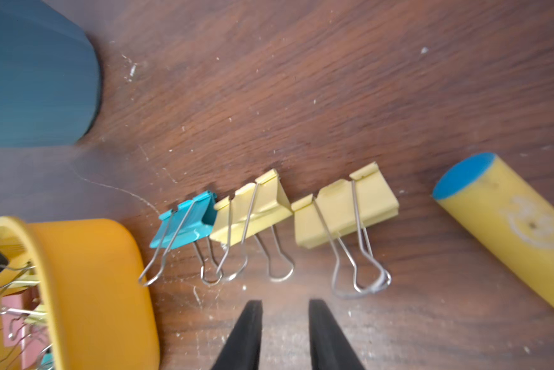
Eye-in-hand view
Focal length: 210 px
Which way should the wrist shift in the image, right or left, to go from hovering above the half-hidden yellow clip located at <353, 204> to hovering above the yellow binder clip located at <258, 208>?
left
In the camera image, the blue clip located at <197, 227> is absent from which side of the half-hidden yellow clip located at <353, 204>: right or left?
right
